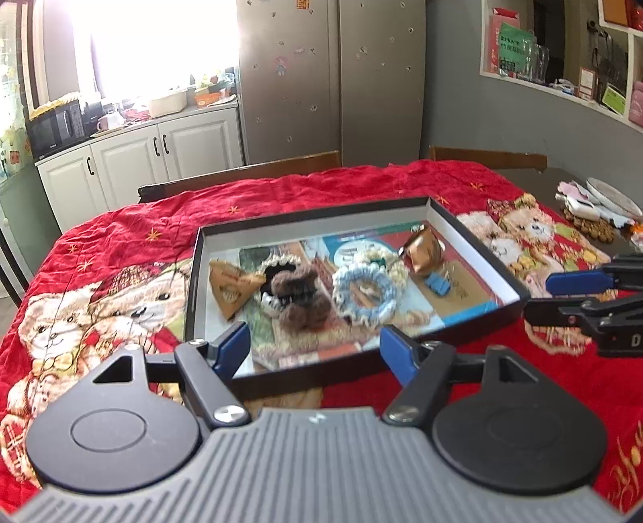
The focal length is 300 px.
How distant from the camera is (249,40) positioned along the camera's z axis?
967mm

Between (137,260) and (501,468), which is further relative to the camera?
(137,260)

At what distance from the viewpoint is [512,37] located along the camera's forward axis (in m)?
0.755

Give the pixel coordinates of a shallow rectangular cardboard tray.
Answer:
(478, 237)

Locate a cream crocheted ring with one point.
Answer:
(391, 262)

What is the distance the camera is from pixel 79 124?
1.156 m

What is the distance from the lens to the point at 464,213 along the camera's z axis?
43.3cm

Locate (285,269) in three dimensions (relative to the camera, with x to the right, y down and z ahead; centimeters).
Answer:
(-3.4, 1.4, 30.4)

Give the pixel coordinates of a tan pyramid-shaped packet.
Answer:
(231, 287)

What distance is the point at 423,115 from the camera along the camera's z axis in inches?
57.39

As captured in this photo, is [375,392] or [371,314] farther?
[371,314]

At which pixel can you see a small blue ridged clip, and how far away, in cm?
(437, 284), 29.5 cm

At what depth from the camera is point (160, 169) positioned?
1485 millimetres

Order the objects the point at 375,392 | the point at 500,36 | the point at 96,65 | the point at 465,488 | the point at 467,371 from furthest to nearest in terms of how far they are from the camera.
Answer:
the point at 96,65 > the point at 500,36 > the point at 375,392 > the point at 467,371 > the point at 465,488

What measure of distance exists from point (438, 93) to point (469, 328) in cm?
146.9

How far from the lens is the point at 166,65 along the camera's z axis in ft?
4.873

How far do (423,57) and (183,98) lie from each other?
1.337m

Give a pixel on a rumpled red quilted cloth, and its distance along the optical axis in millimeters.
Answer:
(281, 193), 488 millimeters

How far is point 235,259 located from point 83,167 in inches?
66.01

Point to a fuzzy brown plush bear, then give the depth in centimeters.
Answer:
(299, 296), 25.5 centimeters

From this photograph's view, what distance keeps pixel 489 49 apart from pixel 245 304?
4.425ft

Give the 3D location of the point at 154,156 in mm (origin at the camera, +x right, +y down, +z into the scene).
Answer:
(-925, -556, 1433)

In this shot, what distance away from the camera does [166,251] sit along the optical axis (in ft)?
1.224
